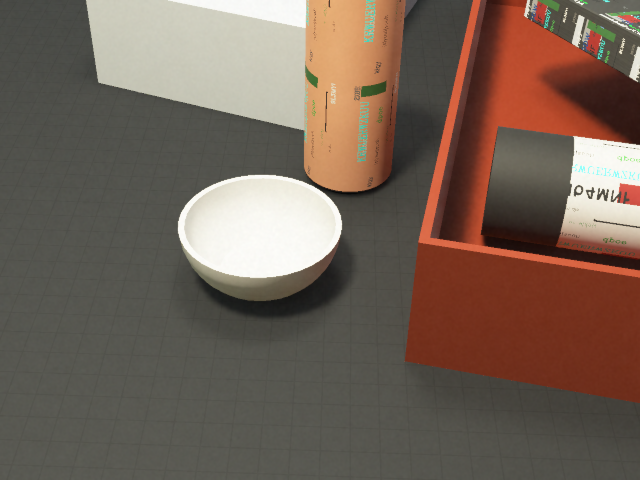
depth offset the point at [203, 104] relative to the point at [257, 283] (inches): 6.9
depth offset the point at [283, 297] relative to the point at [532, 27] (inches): -9.6
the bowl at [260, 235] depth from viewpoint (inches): 20.4
